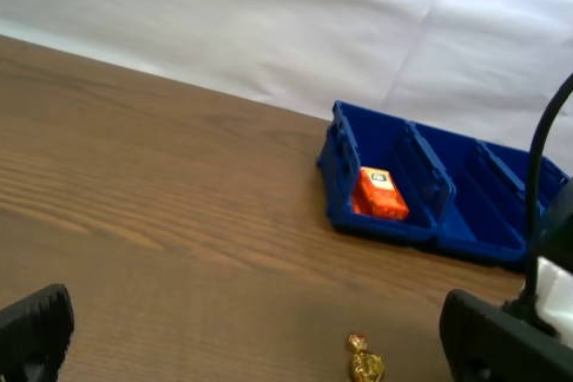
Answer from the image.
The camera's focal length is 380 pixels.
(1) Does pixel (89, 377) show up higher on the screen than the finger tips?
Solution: no
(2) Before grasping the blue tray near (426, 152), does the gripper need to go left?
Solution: no
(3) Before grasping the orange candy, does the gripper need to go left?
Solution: no
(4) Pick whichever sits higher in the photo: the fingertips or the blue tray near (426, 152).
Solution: the blue tray near (426, 152)
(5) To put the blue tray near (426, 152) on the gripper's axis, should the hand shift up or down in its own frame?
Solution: down
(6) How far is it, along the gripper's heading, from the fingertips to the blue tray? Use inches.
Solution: 12.6
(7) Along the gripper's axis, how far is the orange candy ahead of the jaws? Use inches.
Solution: 10.6
